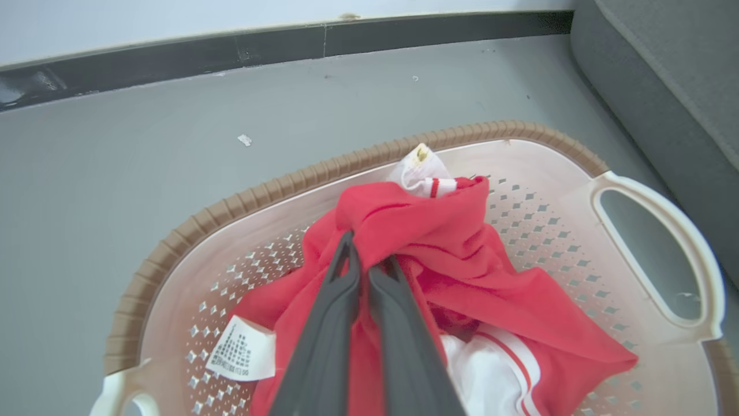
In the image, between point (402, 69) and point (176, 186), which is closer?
point (176, 186)

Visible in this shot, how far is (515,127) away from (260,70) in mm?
326

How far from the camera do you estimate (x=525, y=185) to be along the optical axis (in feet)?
0.682

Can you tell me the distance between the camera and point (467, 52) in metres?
0.467

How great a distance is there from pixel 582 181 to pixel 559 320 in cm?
9.4

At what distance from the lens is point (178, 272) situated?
0.140 meters

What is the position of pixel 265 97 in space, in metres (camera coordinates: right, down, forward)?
(-0.129, -0.131, 0.352)

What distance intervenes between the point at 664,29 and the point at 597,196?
28.8cm

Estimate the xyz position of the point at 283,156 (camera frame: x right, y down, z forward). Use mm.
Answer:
(-98, -51, 324)

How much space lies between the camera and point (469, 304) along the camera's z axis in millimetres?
129

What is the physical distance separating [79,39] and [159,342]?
1.105ft

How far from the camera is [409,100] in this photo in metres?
0.399

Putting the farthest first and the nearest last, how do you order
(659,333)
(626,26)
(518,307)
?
(626,26) → (659,333) → (518,307)

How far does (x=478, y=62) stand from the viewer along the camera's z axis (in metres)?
0.463

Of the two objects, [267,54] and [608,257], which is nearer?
[608,257]

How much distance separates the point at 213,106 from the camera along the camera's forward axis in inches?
13.08

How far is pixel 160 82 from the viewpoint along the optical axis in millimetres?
329

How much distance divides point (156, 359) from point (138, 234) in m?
0.181

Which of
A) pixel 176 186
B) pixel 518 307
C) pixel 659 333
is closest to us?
pixel 518 307

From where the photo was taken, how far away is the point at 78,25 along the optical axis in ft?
0.854

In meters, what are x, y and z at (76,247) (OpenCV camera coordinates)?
(-0.267, 0.042, 0.246)

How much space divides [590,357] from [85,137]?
0.466 m
